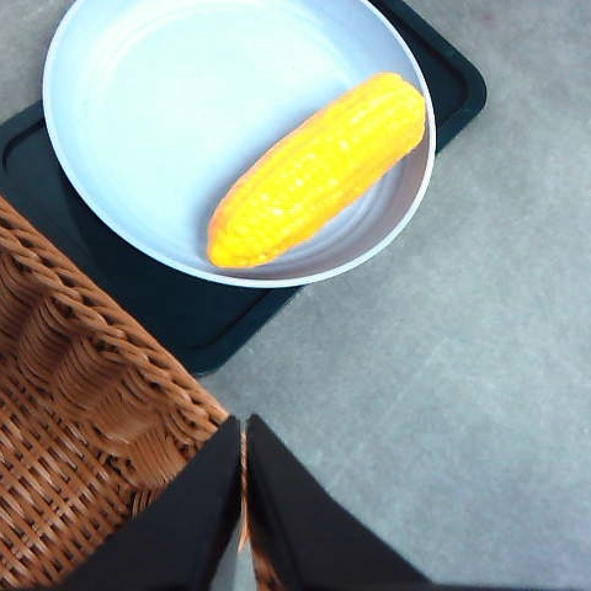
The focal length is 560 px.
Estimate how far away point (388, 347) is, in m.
0.29
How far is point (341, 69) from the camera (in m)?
0.34
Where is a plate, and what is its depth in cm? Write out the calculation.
Position in the image: (168, 95)
Endpoints: (52, 144), (434, 144)
Apparent size = 434 - 52 = 382 px
Physical size ≈ 19.6 cm
Depth = focal length · physical size / apparent size = 560 · 19.6 / 382 = 28.7 cm
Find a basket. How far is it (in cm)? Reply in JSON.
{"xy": [44, 418], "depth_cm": 24.3}
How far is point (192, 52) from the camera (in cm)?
32.6
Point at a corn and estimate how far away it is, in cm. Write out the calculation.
Position in the image: (321, 166)
Endpoints: (210, 259), (415, 89)
Apparent size = √((415 - 210)² + (259 - 89)²) = 266 px
Physical size ≈ 13.5 cm
Depth = focal length · physical size / apparent size = 560 · 13.5 / 266 = 28.4 cm
